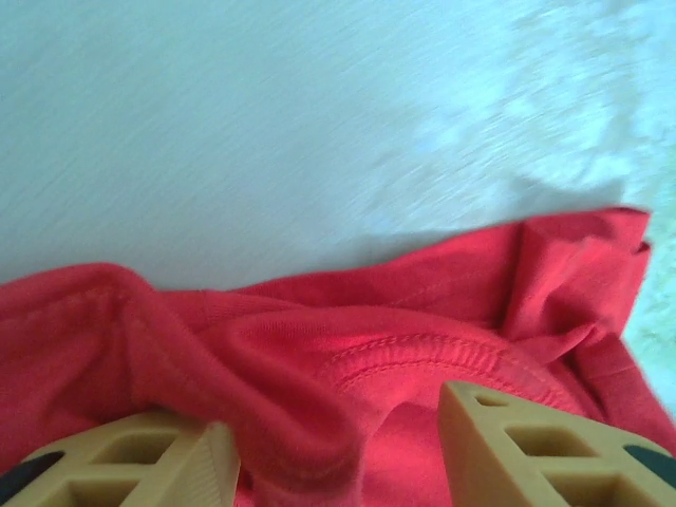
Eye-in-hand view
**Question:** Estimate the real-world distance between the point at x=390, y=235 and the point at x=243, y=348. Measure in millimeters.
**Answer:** I get 50 mm.

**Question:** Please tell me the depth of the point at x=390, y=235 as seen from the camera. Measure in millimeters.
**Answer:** Depth: 113 mm.

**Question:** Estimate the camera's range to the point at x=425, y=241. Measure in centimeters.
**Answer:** The point at x=425, y=241 sits about 12.0 cm away.

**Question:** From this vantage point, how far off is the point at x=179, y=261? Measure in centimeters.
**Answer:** 8.6 cm from the camera.

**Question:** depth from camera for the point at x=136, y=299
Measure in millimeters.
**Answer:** It's roughly 77 mm from the lens.

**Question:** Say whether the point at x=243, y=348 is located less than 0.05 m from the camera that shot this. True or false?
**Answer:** False.

